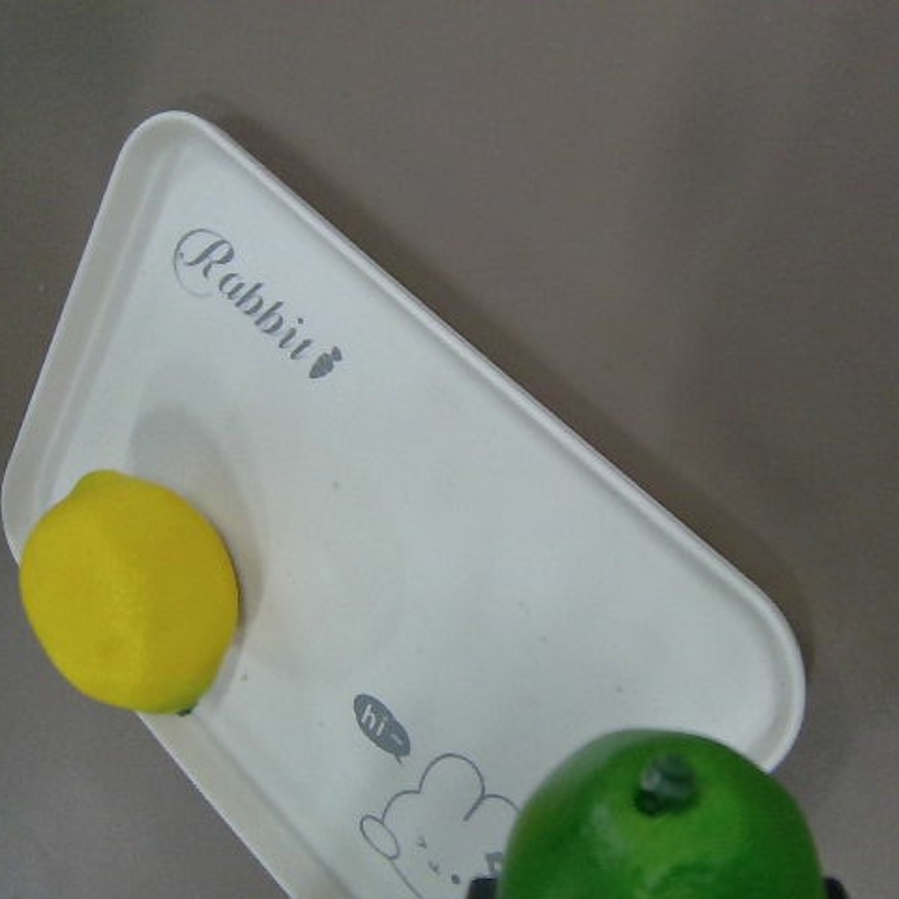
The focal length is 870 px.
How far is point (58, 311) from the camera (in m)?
0.368
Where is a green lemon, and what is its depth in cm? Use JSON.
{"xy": [654, 813], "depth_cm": 12.3}
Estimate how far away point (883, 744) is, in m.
0.237
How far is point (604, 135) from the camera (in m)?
0.250
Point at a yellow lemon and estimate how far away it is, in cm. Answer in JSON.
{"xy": [130, 590], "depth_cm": 29.0}
